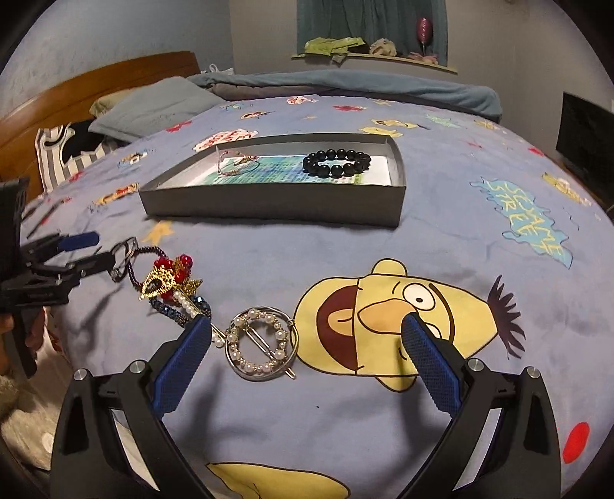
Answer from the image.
What depth does the camera see the point at column 270, row 87 at? Measure in metres. Answer in JSON.
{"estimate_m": 1.053}
Which is nearest the camera out of the point at column 328, row 167 and the point at column 125, row 258? Answer in JSON.
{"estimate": "point at column 125, row 258"}
Can you measure the point at column 191, row 279 to the point at column 270, row 87? Measure in metres. Answer in JSON.
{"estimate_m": 1.270}
